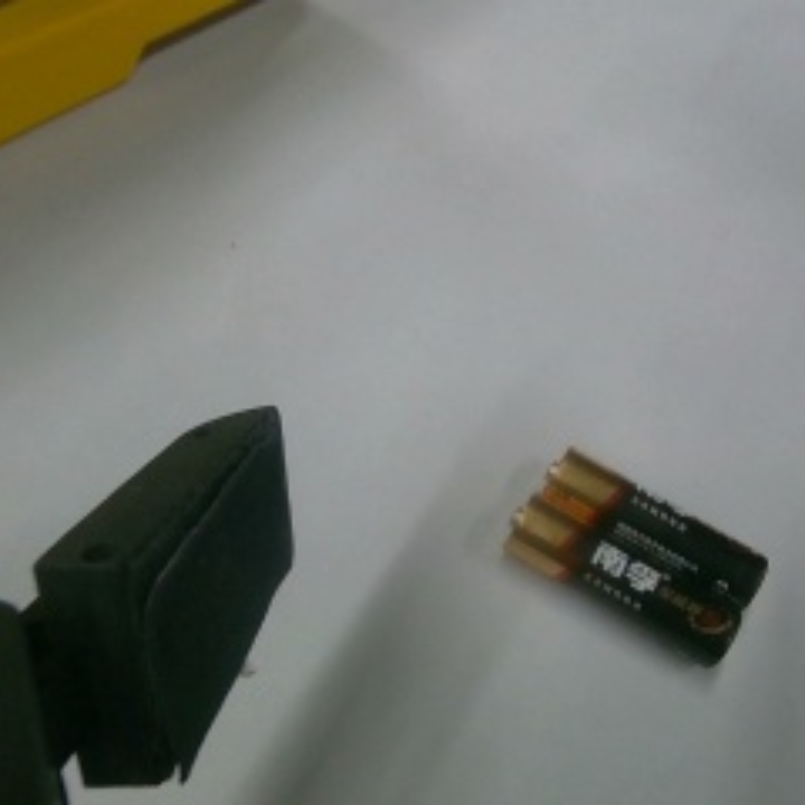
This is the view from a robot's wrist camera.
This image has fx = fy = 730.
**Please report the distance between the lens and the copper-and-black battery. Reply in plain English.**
Its depth is about 15 cm.

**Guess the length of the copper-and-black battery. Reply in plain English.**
5 cm or so.

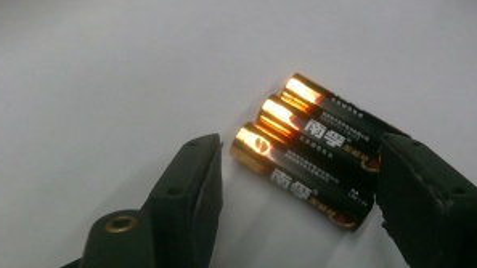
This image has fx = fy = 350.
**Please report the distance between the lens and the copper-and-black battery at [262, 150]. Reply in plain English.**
Its depth is about 12 cm.

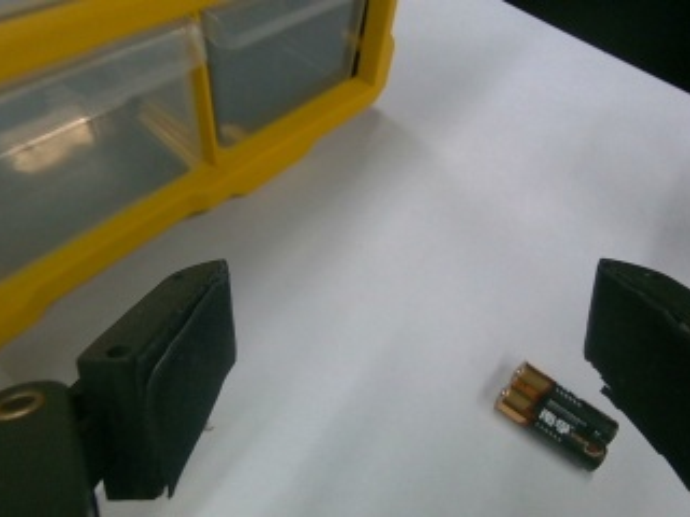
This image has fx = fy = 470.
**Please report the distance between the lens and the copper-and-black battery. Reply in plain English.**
Its depth is about 21 cm.

